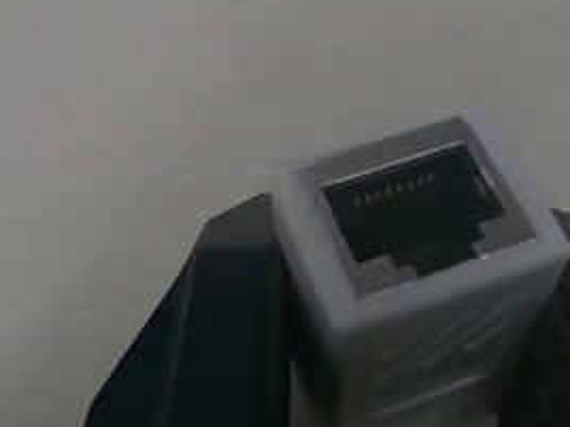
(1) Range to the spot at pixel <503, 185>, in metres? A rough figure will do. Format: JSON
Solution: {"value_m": 0.07}
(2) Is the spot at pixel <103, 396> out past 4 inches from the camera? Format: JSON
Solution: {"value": false}
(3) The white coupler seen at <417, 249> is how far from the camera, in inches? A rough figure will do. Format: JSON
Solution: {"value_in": 3}
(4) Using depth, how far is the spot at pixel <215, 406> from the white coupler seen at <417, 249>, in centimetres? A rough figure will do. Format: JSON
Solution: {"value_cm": 2}
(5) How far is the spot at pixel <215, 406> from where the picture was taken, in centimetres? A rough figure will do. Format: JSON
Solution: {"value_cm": 6}
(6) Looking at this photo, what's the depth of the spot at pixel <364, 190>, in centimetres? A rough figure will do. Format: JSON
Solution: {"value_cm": 8}
